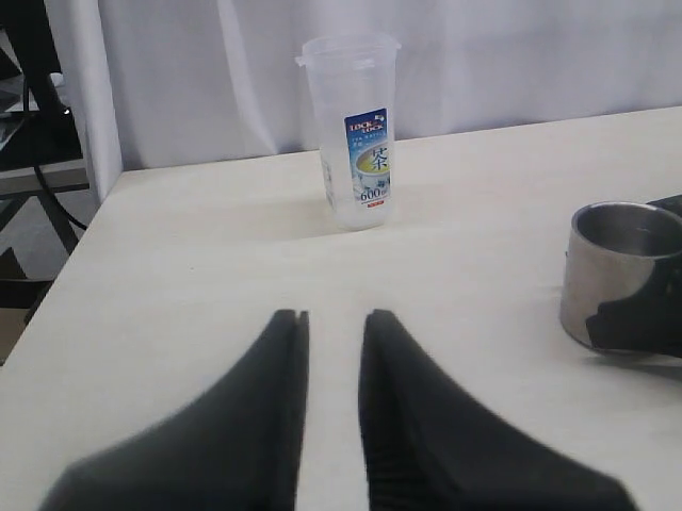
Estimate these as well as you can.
Which is the more distant of the spot at pixel (271, 23) and the bottle at (356, 128)? Answer in a sentence.
The spot at pixel (271, 23) is further.
In this picture, how far from the camera is the spot at pixel (516, 88)? Tell me briefly.
26.4 inches or so.
Roughly how much farther back than the spot at pixel (126, 345) is the spot at pixel (62, 96)? Answer in a sentence.
The gap is 13.7 inches.
I want the one farther from the camera, the spot at pixel (241, 61) or the spot at pixel (382, 83). Tell me briefly.
Farther: the spot at pixel (241, 61)
What distance separates the spot at pixel (208, 32) from the camera? Answer in a sentence.
It's 23.2 inches away.
Determine the distance from the bottle at (356, 128) to the spot at pixel (208, 32). Answer in a sentence.
My estimate is 9.8 inches.
